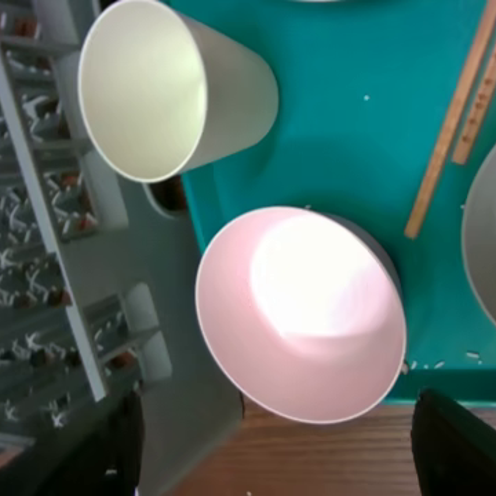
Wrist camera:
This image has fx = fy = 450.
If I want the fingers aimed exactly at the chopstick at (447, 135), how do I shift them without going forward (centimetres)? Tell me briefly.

Move 8.3 centimetres to the right and 2.9 centimetres up.

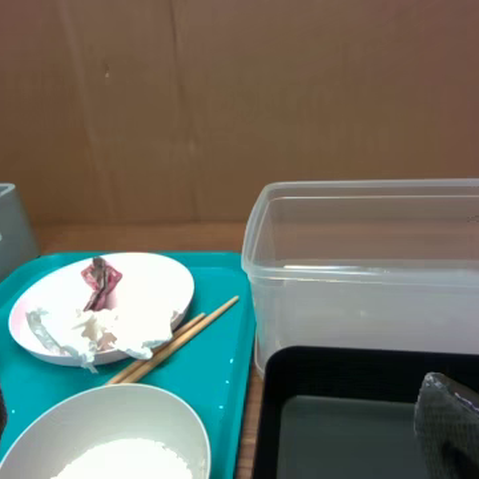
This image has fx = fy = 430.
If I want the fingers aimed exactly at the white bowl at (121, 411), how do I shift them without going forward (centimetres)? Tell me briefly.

Move 5.9 centimetres to the left and 15.5 centimetres down.

